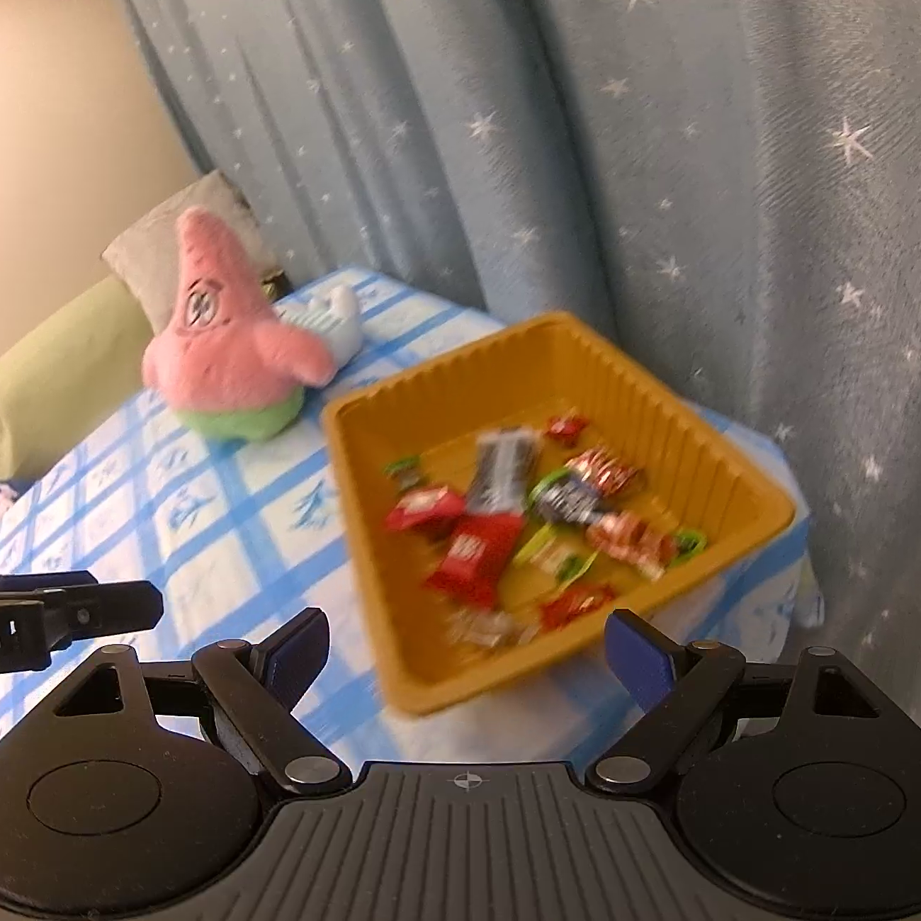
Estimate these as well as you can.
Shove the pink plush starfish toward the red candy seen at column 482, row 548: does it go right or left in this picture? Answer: Right
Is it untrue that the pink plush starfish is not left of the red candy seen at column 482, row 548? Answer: Yes
